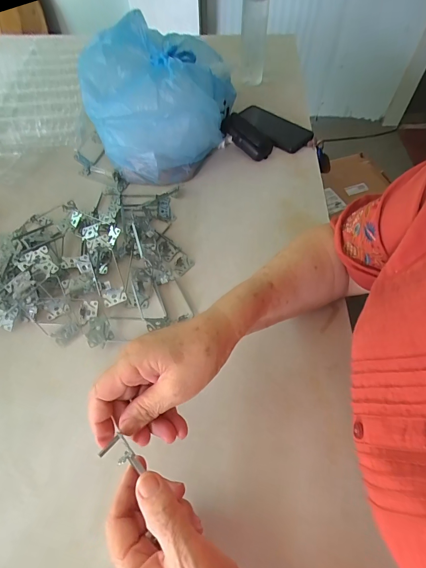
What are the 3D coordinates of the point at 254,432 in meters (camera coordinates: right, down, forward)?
(0.046, 0.166, 0.350)

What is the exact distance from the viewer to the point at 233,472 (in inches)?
13.02

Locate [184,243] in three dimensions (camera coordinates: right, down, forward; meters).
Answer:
(-0.045, -0.064, 0.497)

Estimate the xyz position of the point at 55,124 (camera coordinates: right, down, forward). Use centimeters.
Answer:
(-30.0, -30.6, 59.8)

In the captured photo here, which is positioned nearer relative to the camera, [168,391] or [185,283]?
[168,391]

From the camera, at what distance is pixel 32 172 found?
0.574 meters

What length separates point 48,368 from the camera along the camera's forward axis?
38.4cm

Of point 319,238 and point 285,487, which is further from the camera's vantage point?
point 319,238

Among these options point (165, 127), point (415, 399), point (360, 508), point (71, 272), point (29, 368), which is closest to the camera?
point (415, 399)

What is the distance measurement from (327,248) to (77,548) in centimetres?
40.1

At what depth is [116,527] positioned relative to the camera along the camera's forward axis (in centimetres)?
24.1

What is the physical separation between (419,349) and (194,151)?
468 millimetres

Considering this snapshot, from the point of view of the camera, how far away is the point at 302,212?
544 millimetres

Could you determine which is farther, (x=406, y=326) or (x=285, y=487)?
(x=285, y=487)

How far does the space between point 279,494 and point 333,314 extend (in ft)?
0.746

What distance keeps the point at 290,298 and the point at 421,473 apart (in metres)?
0.186

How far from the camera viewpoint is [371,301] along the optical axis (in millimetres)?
280

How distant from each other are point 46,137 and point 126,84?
0.189 metres

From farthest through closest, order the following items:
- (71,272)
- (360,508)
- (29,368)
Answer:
(71,272), (29,368), (360,508)

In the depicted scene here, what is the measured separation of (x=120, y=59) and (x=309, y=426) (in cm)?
61.3

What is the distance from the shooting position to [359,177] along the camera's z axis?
3.768 ft

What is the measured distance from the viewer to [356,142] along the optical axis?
6.280ft

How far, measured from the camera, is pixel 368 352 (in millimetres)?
262
